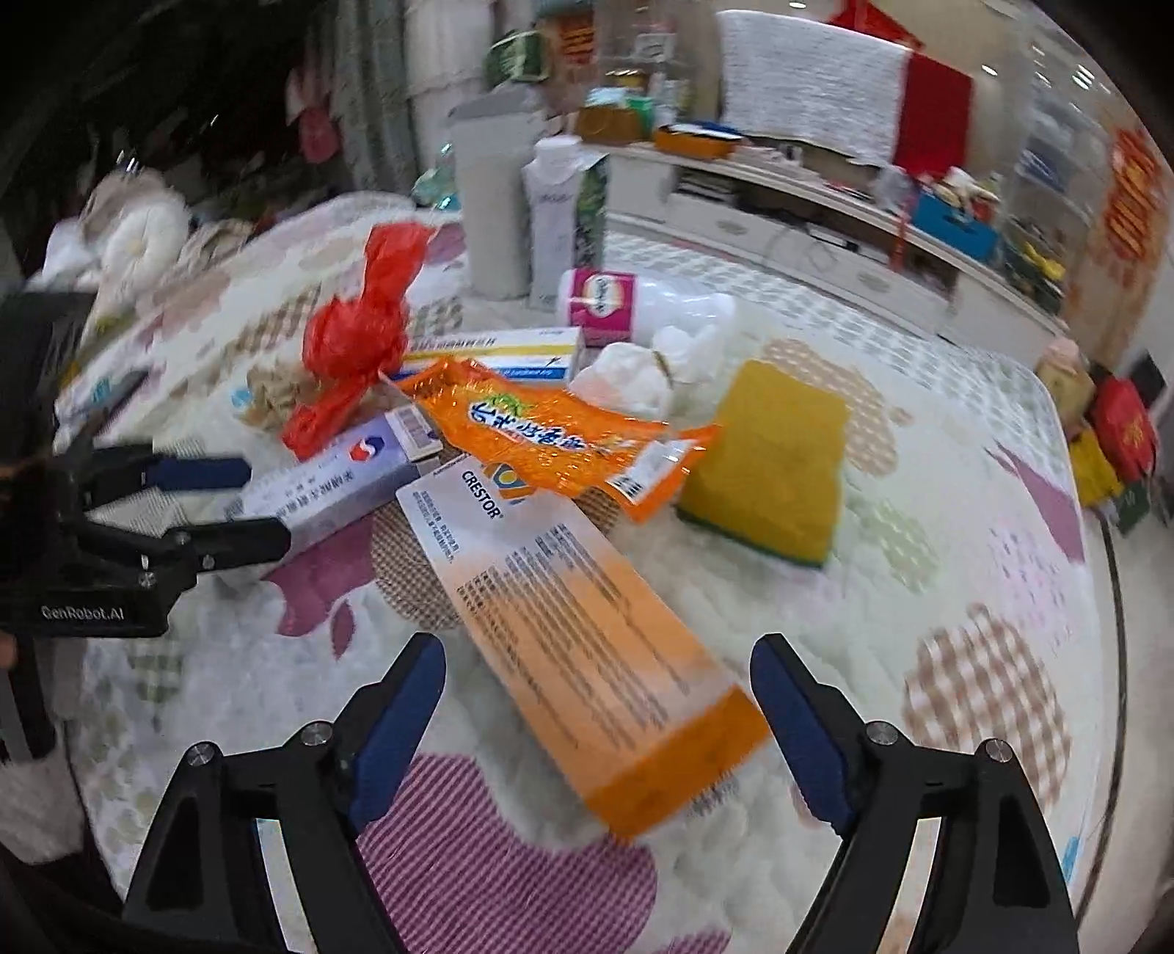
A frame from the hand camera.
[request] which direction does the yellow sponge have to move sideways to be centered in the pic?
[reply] Left
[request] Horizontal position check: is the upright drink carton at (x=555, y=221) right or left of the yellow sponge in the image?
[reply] Left
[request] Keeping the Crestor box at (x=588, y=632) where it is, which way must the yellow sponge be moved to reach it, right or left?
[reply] Left
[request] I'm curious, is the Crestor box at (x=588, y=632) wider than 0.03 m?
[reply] Yep
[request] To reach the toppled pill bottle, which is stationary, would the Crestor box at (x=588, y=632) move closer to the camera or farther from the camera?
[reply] Farther
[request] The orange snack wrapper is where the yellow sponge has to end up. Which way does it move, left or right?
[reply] Left
